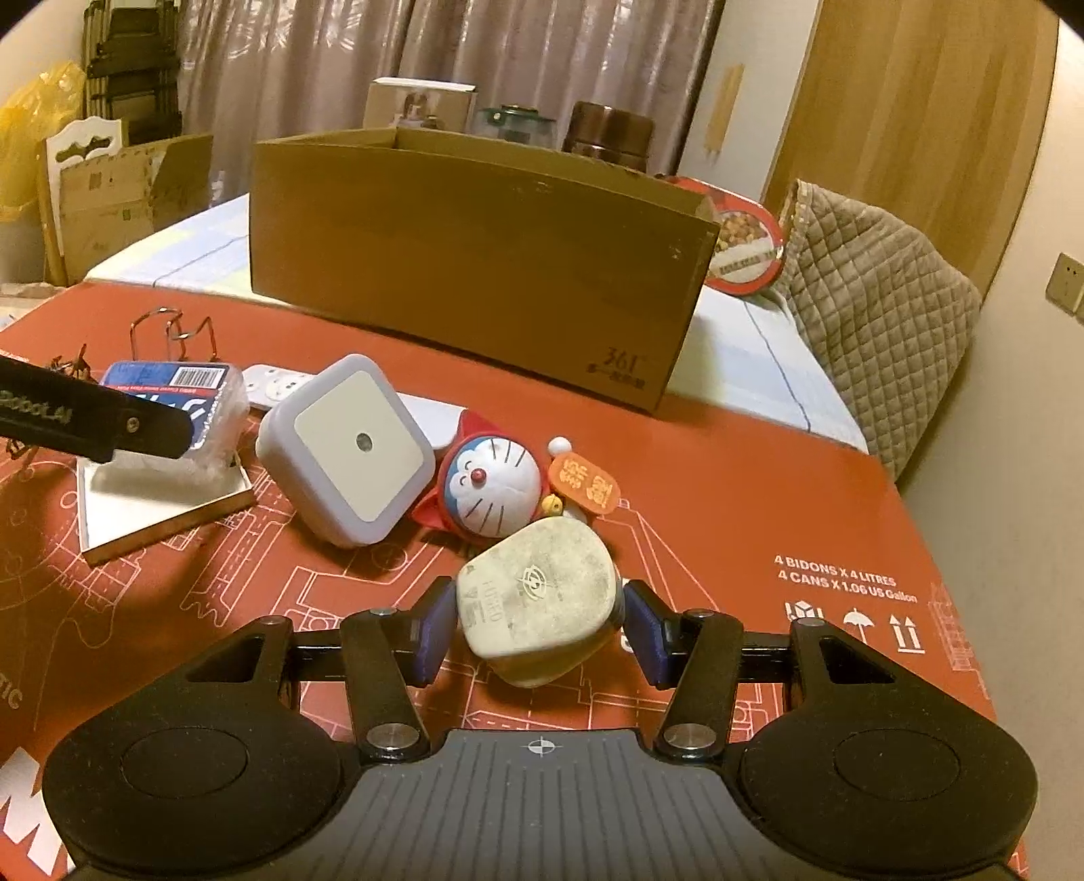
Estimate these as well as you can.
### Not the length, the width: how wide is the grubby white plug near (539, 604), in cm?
4.5 cm

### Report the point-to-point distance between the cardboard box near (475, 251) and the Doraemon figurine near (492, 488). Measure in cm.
17.3 cm

